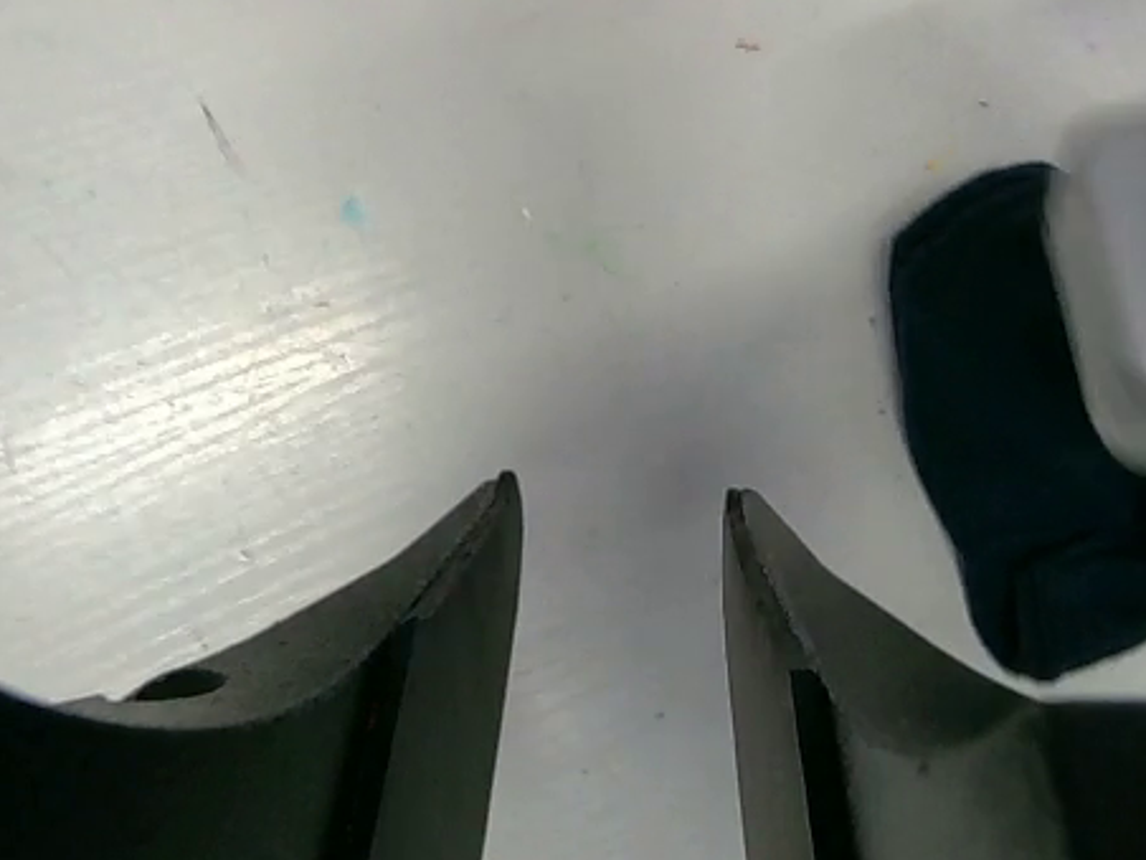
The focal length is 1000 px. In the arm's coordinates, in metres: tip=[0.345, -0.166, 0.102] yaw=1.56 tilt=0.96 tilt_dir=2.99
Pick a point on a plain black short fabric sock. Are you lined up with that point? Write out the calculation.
Plain black short fabric sock: at (1078, 549)
Going straight down, the gripper lands at: (563, 486)
Gap right in the image ≈ 0.134 m
Gap up in the image ≈ -0.016 m
Image right, in the arm's axes = (cos(yaw), sin(yaw)) = (cos(1.56), sin(1.56)) = (0.011, 1.000)
Image up, in the arm's axes = (-sin(yaw), cos(yaw)) = (-1.000, 0.011)
Move = gap right × image right + gap up × image up = 0.134 × (0.011, 1.000) + (-0.016) × (-1.000, 0.011) = (0.017, 0.134) m
New position = tip + move = (0.345, -0.166) + (0.017, 0.134) = (0.362, -0.032) m
Length of the move = √(0.017² + 0.134²) = 0.135 m
Lined up (within 0.02 m)? 0.135 ≥ 0.02, so no
